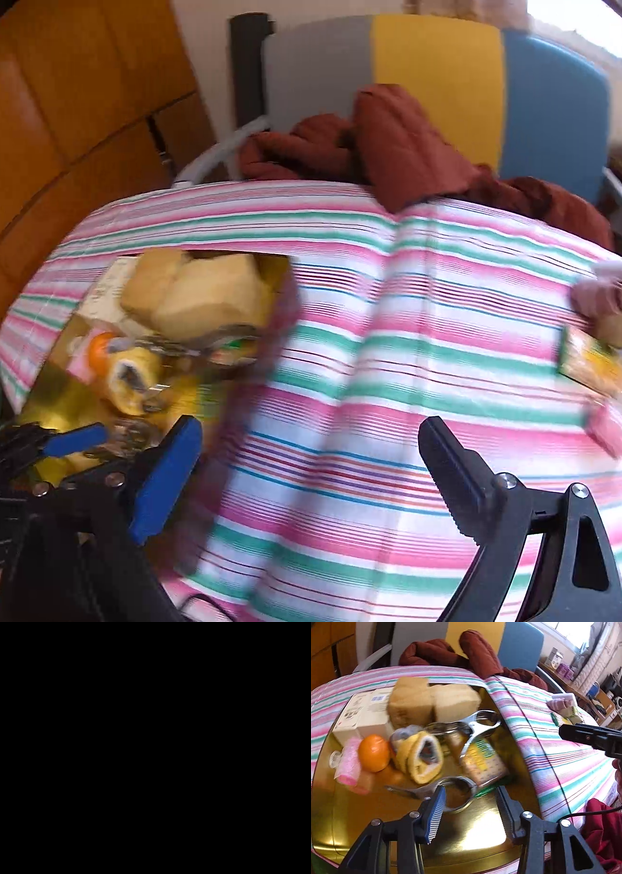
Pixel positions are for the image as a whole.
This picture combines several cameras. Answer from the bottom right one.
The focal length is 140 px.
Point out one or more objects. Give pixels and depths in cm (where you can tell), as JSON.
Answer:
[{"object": "rolled yellow sock", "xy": [421, 758], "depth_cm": 14.6}, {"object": "gold tray", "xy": [364, 819], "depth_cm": 11.8}, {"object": "cracker packet", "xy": [484, 762], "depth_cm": 17.1}, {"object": "pink hair roller", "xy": [349, 762]}]

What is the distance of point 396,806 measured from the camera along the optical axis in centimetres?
14.2

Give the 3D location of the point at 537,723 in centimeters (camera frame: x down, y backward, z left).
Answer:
(-6.2, -30.3, -17.7)

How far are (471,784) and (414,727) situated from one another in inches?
3.79

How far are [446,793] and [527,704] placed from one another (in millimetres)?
335

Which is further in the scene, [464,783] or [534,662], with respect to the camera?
[534,662]

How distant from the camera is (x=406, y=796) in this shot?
153 millimetres

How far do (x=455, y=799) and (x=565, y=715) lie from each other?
0.43 m

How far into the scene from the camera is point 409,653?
336 mm

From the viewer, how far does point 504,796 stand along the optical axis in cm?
9.2

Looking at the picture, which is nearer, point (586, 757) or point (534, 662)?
point (586, 757)

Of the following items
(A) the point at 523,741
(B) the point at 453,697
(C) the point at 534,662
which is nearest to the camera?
(B) the point at 453,697

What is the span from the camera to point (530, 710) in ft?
1.10

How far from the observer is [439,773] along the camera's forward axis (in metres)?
0.17

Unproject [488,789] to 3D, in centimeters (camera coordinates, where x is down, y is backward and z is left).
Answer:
(5.0, -15.8, -2.7)

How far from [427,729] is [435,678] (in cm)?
23.7

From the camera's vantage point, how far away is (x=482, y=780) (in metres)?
0.16

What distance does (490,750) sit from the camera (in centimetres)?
18.1
